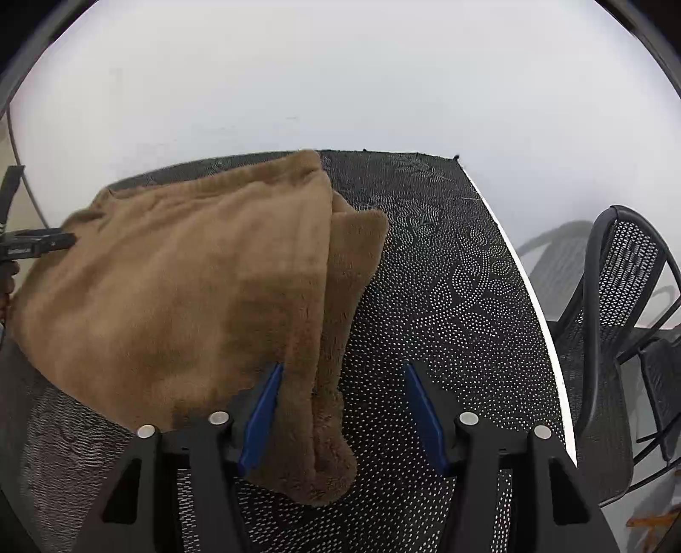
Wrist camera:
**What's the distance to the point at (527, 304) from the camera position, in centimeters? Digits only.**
17.2

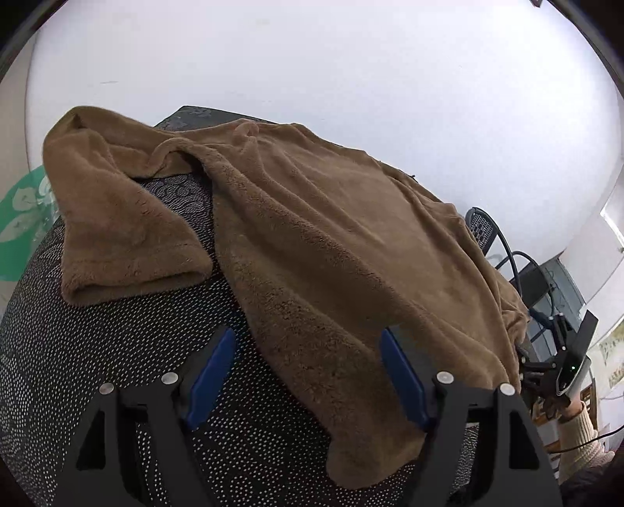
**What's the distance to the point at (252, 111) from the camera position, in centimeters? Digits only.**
53.2

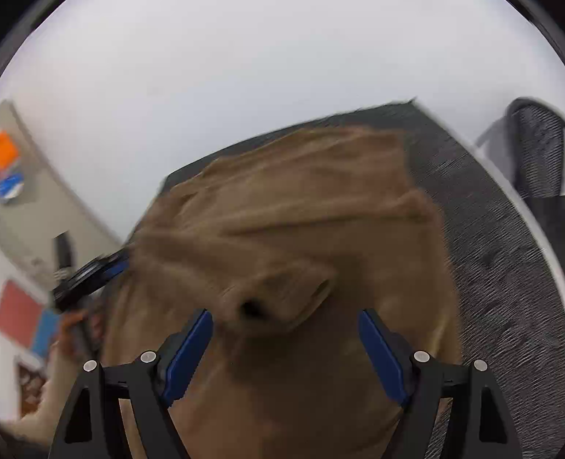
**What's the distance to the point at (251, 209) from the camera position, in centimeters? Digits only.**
28.5

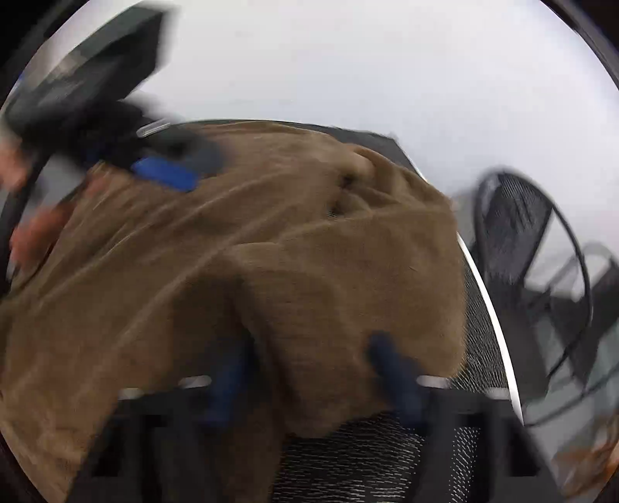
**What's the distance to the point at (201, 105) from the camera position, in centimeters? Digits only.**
50.7

